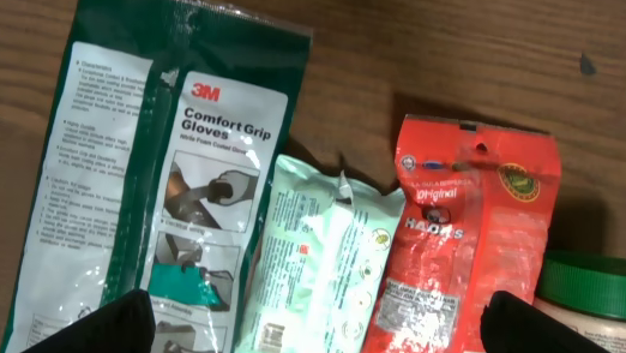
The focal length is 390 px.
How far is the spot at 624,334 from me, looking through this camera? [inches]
7.9 in
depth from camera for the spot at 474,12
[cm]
25.2 cm
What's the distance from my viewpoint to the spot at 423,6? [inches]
9.8 in
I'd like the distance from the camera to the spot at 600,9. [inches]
10.2 in
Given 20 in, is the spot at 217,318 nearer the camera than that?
yes
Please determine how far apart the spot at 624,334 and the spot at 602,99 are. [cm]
15.4 cm
